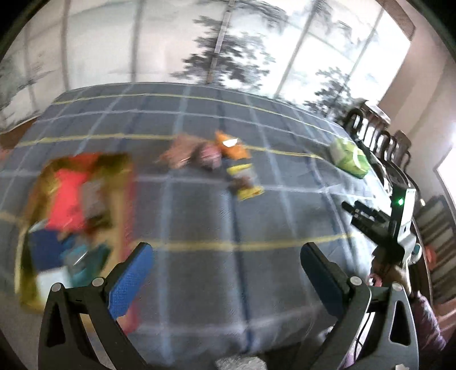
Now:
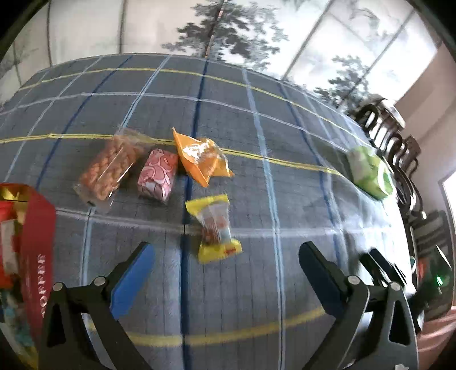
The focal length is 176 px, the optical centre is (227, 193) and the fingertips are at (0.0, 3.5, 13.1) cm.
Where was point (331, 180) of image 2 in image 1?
[315, 162]
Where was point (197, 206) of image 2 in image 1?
[234, 170]
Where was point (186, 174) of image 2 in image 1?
[223, 157]
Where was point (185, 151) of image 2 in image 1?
[224, 143]
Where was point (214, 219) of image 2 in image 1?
[245, 175]
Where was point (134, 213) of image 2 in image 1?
[196, 176]
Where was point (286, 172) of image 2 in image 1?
[283, 157]
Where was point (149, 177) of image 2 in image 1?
[206, 155]
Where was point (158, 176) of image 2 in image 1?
[212, 155]
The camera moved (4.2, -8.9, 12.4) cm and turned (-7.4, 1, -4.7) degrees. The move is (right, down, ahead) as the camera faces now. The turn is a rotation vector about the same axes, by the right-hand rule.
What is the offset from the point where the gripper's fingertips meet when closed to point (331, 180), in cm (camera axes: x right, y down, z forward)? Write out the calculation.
Same point in image 1: (315, 162)
Lens distortion: too large to triangulate
Depth by eye ≈ 26.8 cm
Right of the camera ≈ 18.2 cm
Down from the camera ≈ -2.2 cm
Offset = (right, down, depth) − fingertips = (18.2, -2.2, 26.8) − (0.0, 3.5, 13.1) = (18.2, -5.7, 13.7) cm
Would the fingertips close on that exact spot? no
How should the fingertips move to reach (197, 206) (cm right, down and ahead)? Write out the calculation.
Same point in image 1: (234, 170)
Lens distortion: small
Corrected for the turn = (234, 170) rotated by (7.4, -1, 4.7) degrees = (234, 147)
Shift in y = 147 − 206 = -59 px
Pixels from centre = 147 − 193 = -46 px
Depth = (focal length × move down − pixels from centre × move ahead) / shift = (176 × (-8.9) − (-46) × 12.4) / (-59) = (-1566.4 − (-570.4)) / (-59) = -996 / (-59) = 16.9 cm
Right of the camera = (x − centre x) × depth / focal length = (197 − 227) × 16.9 / 176 = -2.9 cm
Down from the camera = (y − centre y) × depth / focal length = (206 − 193) × 16.9 / 176 = 1.2 cm
Offset = (right, down, depth) − fingertips = (-2.9, 1.2, 16.9) − (0.0, 3.5, 13.1) = (-2.9, -2.3, 3.8) cm
Would the fingertips close on that exact spot? no
